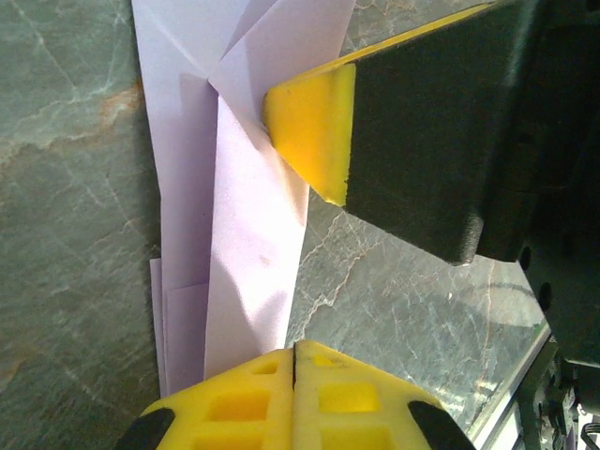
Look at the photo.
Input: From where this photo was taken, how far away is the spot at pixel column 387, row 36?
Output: ~0.163 meters
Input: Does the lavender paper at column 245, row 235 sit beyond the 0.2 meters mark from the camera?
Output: no
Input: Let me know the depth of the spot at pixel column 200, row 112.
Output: ~0.098 meters
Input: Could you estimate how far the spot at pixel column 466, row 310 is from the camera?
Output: ~0.205 meters
